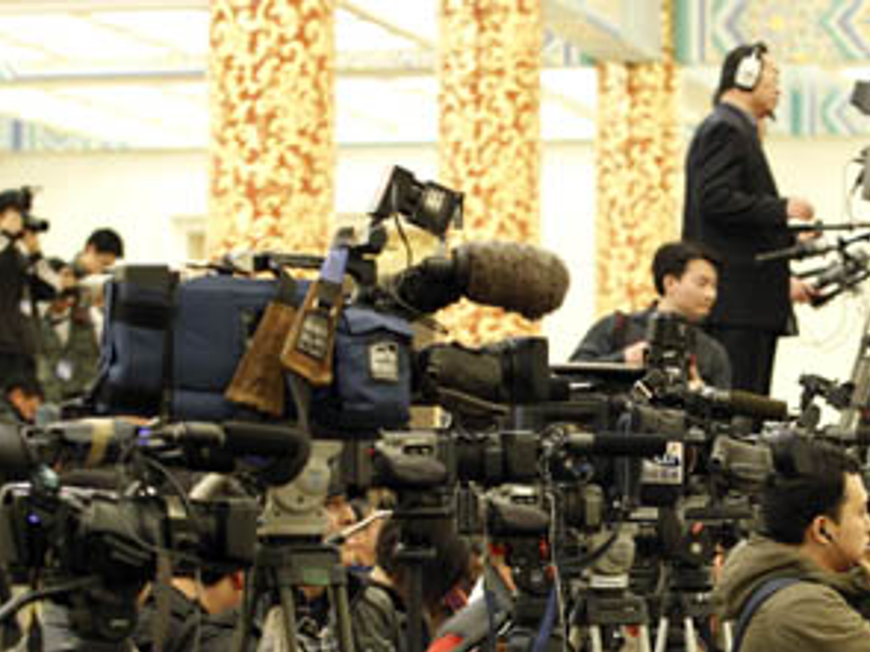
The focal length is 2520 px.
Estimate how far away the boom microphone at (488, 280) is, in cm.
382.2
